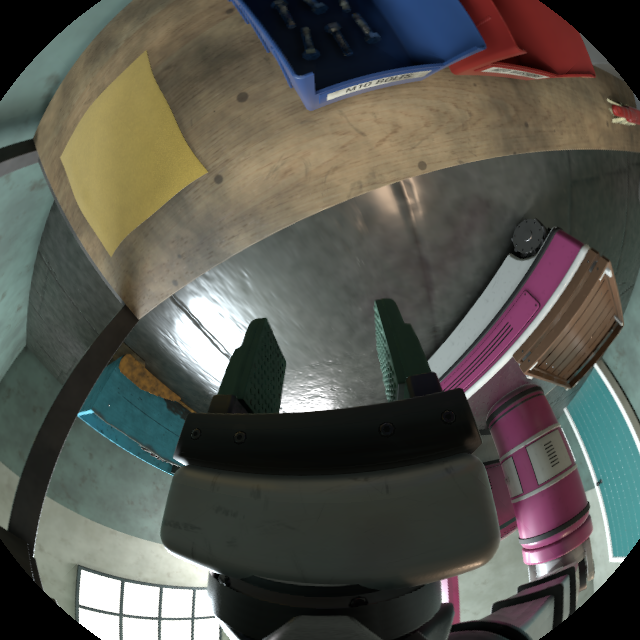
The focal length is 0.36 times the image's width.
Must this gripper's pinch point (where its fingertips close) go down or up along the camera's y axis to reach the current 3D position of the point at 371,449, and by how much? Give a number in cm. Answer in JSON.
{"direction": "down", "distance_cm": 2.5}

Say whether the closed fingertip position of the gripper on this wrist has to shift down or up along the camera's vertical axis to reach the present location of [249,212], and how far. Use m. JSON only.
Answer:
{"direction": "up", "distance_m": 0.140}

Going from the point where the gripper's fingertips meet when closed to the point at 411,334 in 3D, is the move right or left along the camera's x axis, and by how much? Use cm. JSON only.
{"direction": "right", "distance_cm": 3.4}

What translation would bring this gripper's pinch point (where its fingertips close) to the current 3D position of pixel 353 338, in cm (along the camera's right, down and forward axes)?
(10.1, 4.9, 58.9)

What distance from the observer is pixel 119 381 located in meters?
0.737

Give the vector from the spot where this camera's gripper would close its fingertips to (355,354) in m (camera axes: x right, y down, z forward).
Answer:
(0.115, 0.106, 0.634)

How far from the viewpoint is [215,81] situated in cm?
14.6

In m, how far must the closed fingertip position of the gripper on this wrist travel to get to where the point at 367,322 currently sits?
0.566

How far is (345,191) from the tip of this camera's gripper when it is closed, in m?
0.195

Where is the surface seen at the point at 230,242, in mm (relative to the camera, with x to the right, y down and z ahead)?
(-118, -102, 281)

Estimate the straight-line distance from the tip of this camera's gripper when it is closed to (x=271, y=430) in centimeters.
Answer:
7.5

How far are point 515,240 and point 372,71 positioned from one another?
57.8 cm

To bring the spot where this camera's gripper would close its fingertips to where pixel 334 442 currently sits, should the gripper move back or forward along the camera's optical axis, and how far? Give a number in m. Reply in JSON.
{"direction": "back", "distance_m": 0.074}

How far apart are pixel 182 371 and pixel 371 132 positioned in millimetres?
1008

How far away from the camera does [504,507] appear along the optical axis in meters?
0.416

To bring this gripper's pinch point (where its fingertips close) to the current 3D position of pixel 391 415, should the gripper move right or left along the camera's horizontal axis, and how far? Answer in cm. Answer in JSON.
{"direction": "right", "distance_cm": 1.7}

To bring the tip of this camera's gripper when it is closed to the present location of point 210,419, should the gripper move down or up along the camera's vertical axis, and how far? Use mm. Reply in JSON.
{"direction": "down", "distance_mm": 26}

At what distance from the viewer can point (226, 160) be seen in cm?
21.4

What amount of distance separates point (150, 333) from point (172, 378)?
0.275 meters

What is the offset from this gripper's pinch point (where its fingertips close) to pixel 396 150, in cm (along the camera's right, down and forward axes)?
(8.4, -20.1, 7.6)
